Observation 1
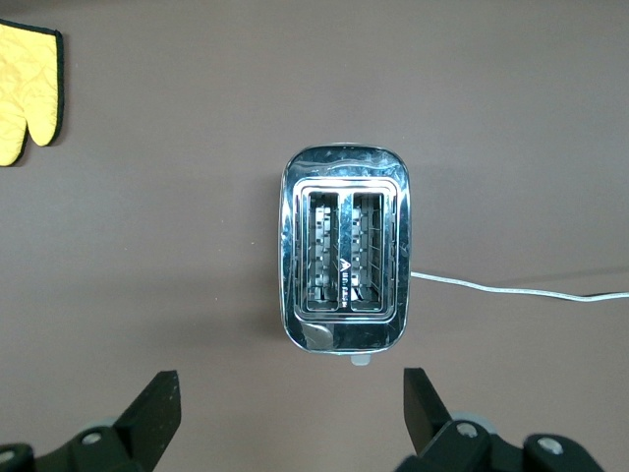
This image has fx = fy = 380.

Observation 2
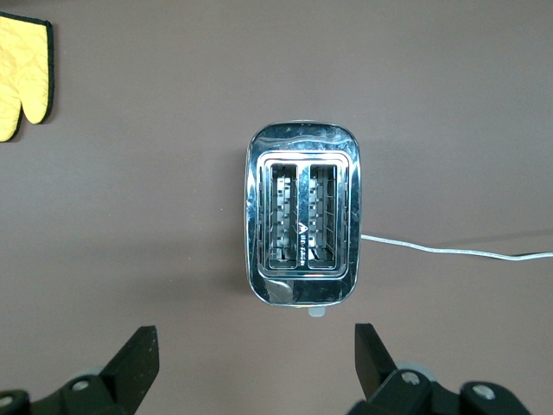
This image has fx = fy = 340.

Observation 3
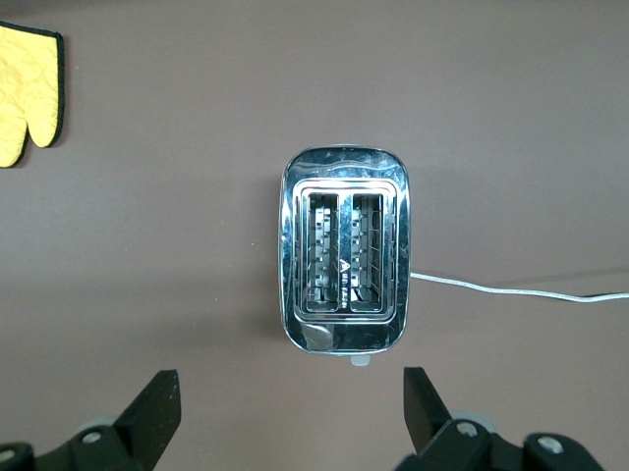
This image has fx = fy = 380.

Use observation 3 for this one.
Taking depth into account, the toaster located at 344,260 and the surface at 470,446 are 352 millimeters apart.
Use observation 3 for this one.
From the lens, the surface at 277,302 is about 633 millimeters away.
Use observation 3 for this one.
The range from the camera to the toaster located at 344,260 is 447 millimeters.
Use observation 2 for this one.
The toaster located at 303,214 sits 442 millimeters from the camera.
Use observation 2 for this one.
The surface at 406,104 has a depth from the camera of 613 millimeters.
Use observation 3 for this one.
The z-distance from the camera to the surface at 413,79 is 615 millimeters.
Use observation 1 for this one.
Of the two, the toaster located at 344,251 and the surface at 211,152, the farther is the surface at 211,152.
